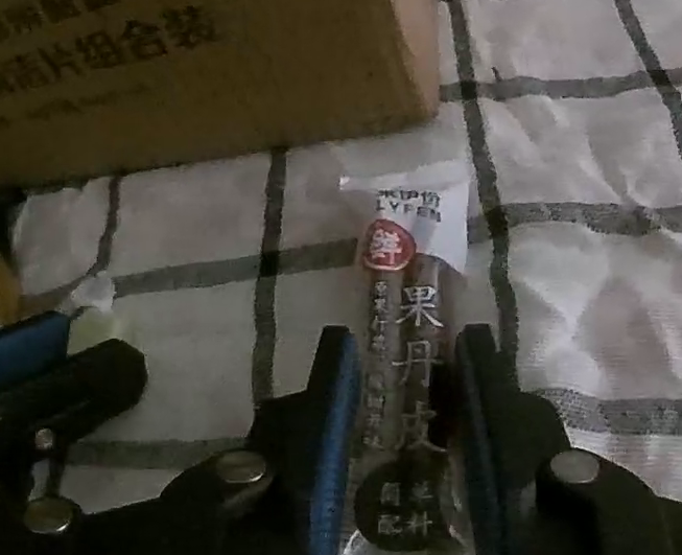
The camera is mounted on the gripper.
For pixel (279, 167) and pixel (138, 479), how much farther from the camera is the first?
38 millimetres

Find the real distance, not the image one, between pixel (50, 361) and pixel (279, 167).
87 millimetres

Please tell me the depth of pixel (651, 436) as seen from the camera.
114 millimetres

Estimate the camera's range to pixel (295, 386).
149 millimetres

